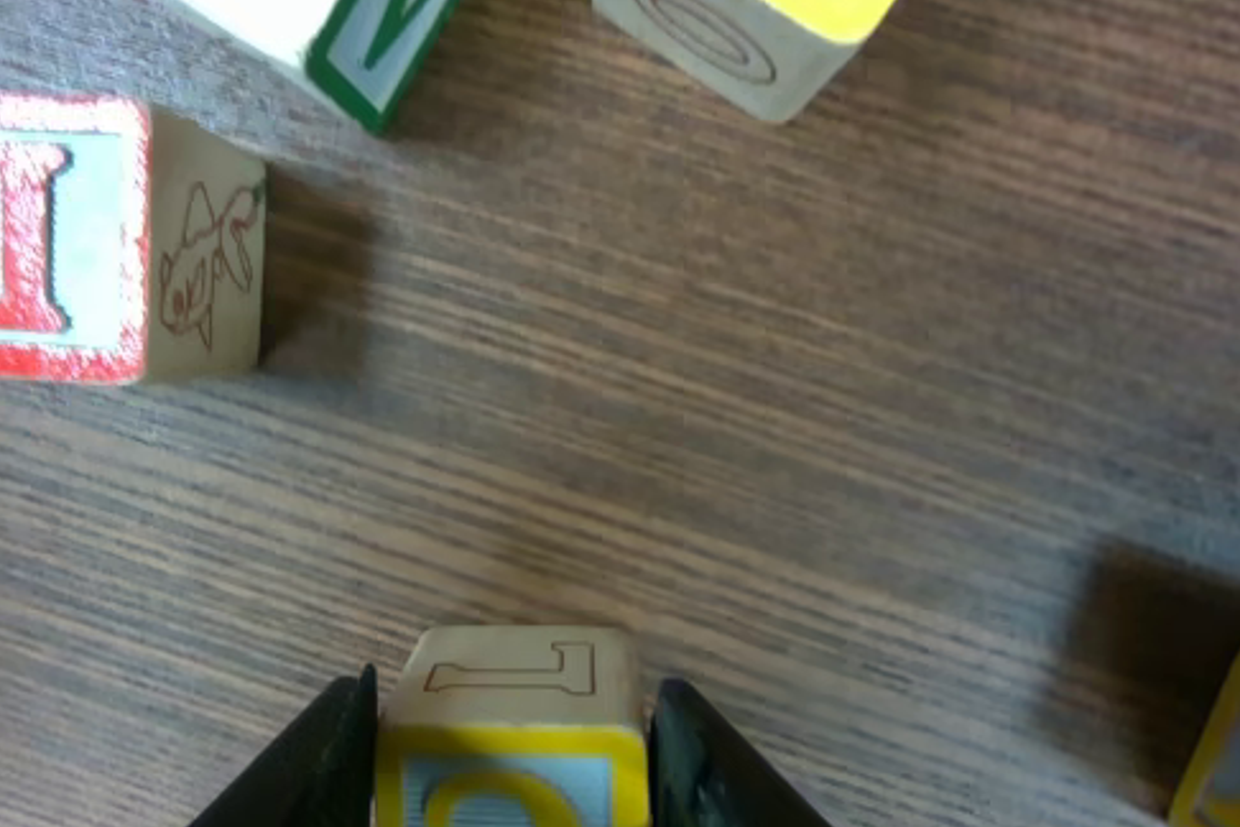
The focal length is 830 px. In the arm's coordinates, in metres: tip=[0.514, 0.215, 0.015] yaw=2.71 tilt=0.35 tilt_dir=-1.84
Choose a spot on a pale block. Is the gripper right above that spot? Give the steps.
Pale block: pixel (511, 726)
Where the gripper would land: (510, 717)
Offset right in the image ≈ 0.001 m
Offset up in the image ≈ 0.004 m
Image right, in the arm's axes = (cos(yaw), sin(yaw)) = (cos(2.71), sin(2.71)) = (-0.908, 0.418)
Image up, in the arm's axes = (-sin(yaw), cos(yaw)) = (-0.418, -0.908)
Move = offset right × image right + offset up × image up = 0.001 × (-0.908, 0.418) + 0.004 × (-0.418, -0.908) = (-0.003, -0.003) m
Goal = tip + move = (0.514, 0.215) + (-0.003, -0.003) = (0.511, 0.212) m
Length of the move = √((-0.003)² + (-0.003)²) = 0.004 m
Lined up (within 0.02 m)? 0.004 < 0.02, so yes
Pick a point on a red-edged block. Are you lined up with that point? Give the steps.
Red-edged block: pixel (75, 208)
Where the gripper would land: (510, 717)
Offset right in the image ≈ -0.045 m
Offset up in the image ≈ 0.056 m
Image right, in the arm's axes = (cos(yaw), sin(yaw)) = (cos(2.71), sin(2.71)) = (-0.908, 0.418)
Image up, in the arm's axes = (-sin(yaw), cos(yaw)) = (-0.418, -0.908)
Move = offset right × image right + offset up × image up = -0.045 × (-0.908, 0.418) + 0.056 × (-0.418, -0.908) = (0.017, -0.070) m
Goal = tip + move = (0.514, 0.215) + (0.017, -0.070) = (0.531, 0.145) m
Length of the move = √(0.017² + (-0.070)²) = 0.072 m
Lined up (within 0.02 m)? 0.072 ≥ 0.02, so no
